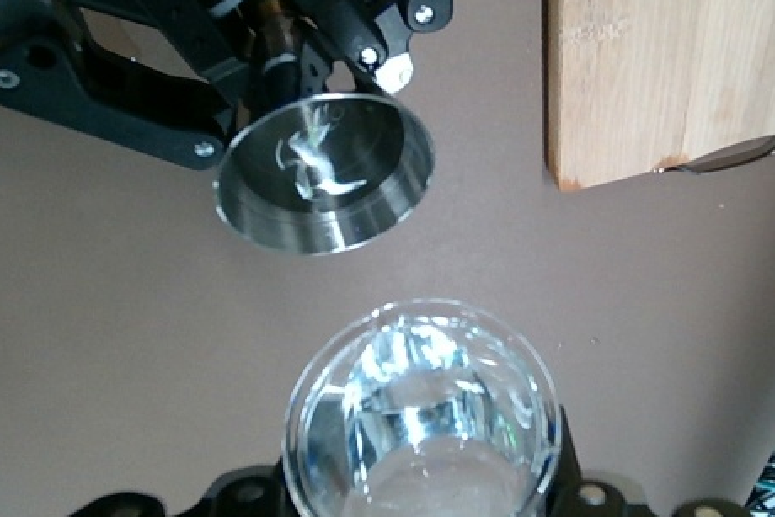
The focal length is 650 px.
Please work out how wide the polished metal cone cup located at (332, 165) is. Tell me briefly.

5.0 cm or so.

distance camera the polished metal cone cup located at (332, 165)
Tell me briefly.

About 15.4 cm from the camera.

